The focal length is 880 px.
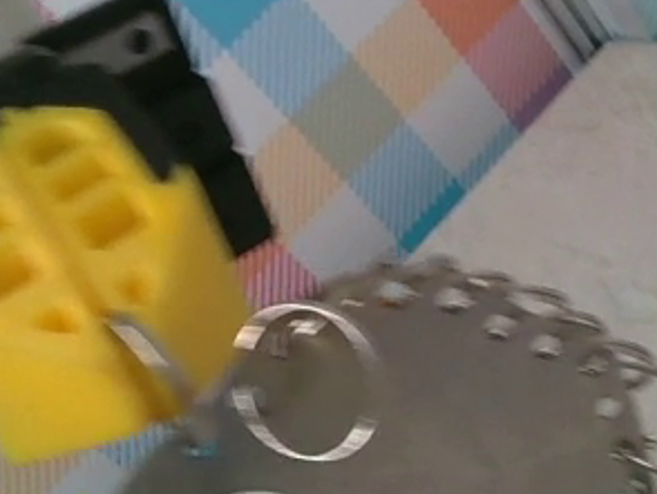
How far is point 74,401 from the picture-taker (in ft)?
0.427

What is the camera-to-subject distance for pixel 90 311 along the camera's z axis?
132mm

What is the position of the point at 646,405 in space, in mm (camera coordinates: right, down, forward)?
(192, 95, 534)

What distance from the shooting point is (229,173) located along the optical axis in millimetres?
213

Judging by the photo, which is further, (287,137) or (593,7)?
(593,7)

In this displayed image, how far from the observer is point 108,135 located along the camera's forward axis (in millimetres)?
156

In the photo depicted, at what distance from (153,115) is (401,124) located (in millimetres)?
683

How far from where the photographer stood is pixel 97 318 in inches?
5.19

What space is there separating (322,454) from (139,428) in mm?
32

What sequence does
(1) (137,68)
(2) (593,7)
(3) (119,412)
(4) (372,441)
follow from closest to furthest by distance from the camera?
(3) (119,412)
(4) (372,441)
(1) (137,68)
(2) (593,7)

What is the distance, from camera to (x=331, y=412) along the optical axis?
0.488 feet

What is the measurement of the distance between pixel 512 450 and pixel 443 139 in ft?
2.490

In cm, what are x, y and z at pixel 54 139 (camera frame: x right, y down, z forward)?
(-5.1, -2.0, 16.1)

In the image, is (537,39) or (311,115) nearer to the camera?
(311,115)

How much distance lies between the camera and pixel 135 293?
0.138 m

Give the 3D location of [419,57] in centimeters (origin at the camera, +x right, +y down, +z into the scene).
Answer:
(8.9, -18.8, 86.3)

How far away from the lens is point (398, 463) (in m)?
0.150

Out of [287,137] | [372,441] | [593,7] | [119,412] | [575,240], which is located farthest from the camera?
[593,7]

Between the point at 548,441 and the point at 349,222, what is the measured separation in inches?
28.37

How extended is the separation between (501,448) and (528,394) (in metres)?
0.011

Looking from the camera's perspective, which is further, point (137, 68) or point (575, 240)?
point (575, 240)

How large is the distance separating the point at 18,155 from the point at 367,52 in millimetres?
713

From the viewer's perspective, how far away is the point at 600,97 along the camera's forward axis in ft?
2.648
